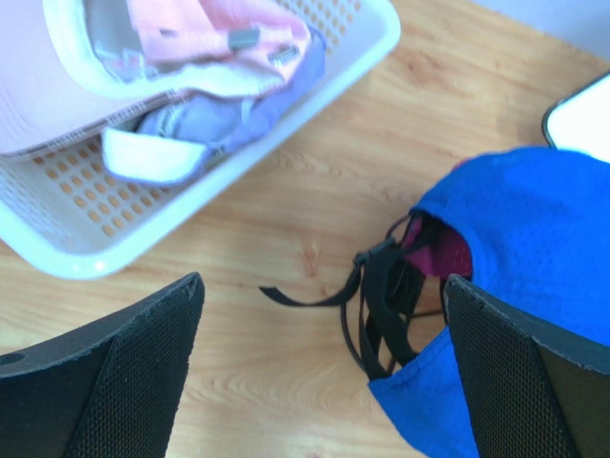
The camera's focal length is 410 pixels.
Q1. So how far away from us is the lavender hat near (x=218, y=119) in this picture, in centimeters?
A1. 30.2 centimeters.

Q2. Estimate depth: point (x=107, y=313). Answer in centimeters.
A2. 32.7 centimeters.

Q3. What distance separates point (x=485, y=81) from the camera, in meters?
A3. 0.534 meters.

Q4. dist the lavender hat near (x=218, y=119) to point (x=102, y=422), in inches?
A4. 9.7 inches.

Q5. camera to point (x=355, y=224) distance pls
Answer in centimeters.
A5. 41.5 centimeters.

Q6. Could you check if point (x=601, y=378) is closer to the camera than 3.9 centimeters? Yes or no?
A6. No.

